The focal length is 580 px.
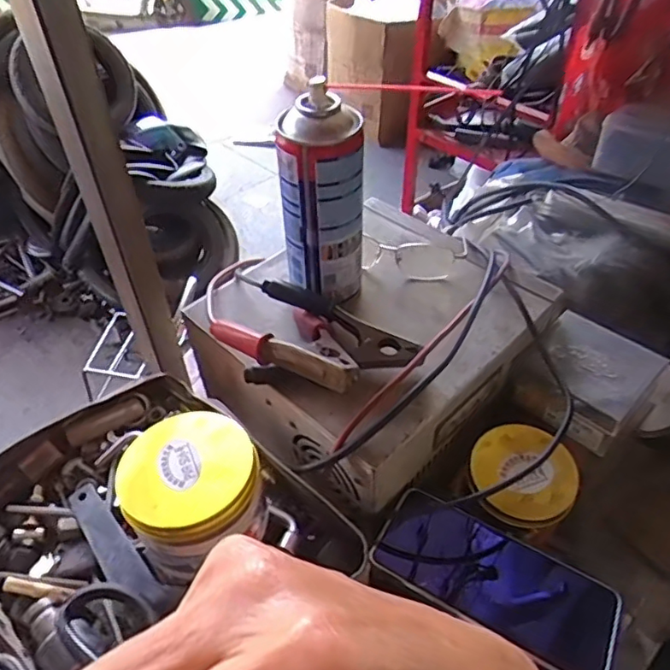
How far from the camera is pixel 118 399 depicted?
46.4 cm

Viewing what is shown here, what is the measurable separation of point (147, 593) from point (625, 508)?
42.4 centimetres

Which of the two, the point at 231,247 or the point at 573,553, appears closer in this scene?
the point at 573,553

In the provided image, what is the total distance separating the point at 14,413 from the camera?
1733 mm

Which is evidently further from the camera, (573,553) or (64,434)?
(573,553)

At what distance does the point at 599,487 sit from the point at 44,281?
201.1 cm

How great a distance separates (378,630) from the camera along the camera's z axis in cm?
11.7

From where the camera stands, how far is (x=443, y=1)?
92.56 inches

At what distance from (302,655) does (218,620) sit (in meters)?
0.022

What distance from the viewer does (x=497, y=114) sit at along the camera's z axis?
994mm

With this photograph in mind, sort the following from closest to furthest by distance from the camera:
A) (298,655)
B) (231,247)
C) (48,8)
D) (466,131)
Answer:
(298,655), (48,8), (466,131), (231,247)

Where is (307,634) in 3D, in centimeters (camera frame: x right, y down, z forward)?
(-0.5, 5.1, 9.9)

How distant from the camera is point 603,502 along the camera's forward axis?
539 millimetres

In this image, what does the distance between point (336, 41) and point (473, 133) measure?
168.3 centimetres

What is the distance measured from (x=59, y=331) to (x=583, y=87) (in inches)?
69.27

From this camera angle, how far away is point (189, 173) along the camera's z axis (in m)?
1.978

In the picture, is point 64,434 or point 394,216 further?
point 394,216

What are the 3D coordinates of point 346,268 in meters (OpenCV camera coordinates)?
(0.010, -0.055, 0.478)

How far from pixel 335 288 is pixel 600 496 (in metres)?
0.317

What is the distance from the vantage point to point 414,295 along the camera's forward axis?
0.520 metres

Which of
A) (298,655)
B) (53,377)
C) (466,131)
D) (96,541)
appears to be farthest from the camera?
(53,377)

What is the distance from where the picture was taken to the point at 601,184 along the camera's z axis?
715 mm

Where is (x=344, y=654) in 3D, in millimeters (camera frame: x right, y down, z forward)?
(2, 55, 99)
